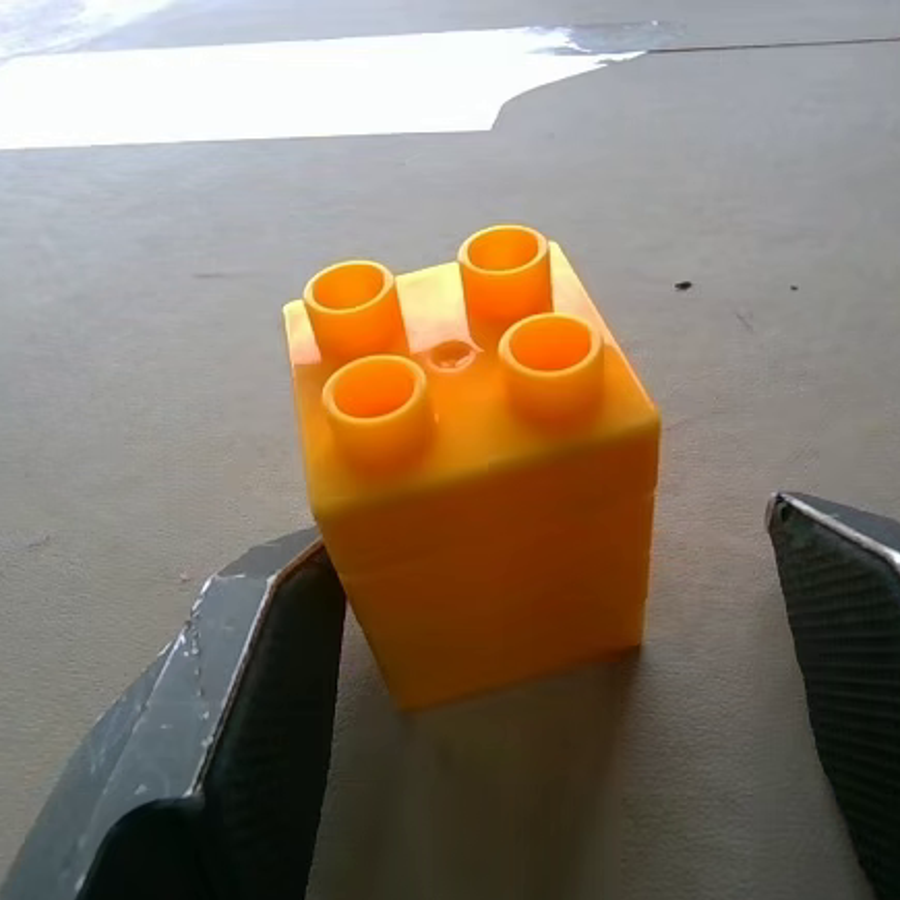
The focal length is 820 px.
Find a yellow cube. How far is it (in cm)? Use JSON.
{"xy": [476, 412], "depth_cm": 8.0}
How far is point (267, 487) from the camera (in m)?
0.125
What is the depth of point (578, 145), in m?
0.192
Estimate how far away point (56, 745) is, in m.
0.097
